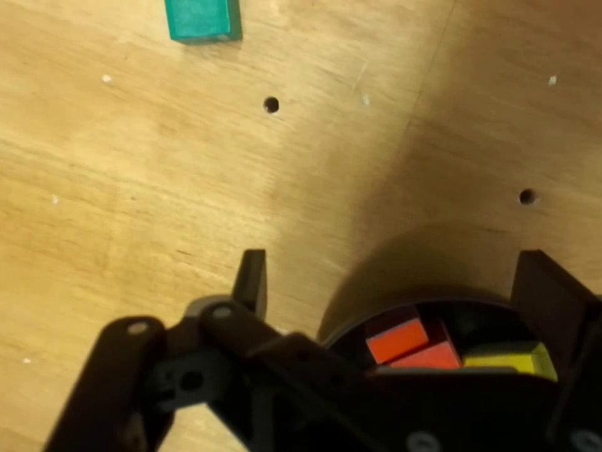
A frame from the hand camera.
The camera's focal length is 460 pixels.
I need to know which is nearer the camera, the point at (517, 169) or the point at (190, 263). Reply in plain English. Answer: The nearer one is the point at (517, 169).
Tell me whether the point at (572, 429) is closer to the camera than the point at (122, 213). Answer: Yes
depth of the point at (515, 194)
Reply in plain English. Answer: The point at (515, 194) sits about 10.5 inches away.
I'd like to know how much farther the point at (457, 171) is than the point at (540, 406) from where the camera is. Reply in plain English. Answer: 7.2 inches.
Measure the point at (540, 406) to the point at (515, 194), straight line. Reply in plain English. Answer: They're about 8.1 inches apart.
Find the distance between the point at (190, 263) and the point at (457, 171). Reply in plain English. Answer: That's roughly 7.1 inches.
